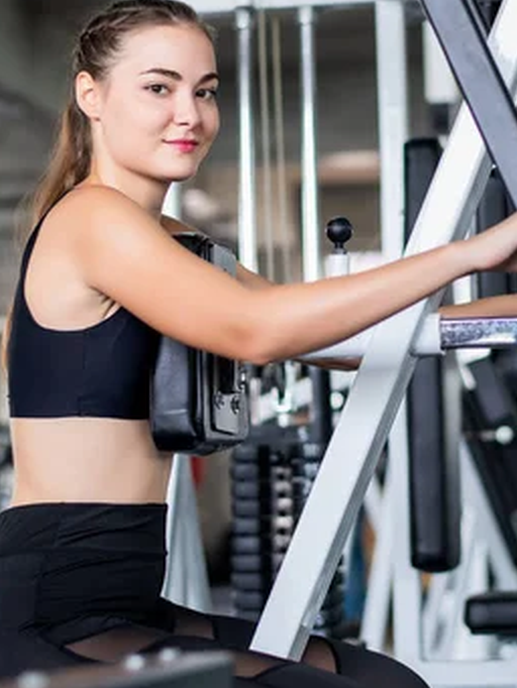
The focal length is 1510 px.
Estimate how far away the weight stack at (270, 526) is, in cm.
255.7
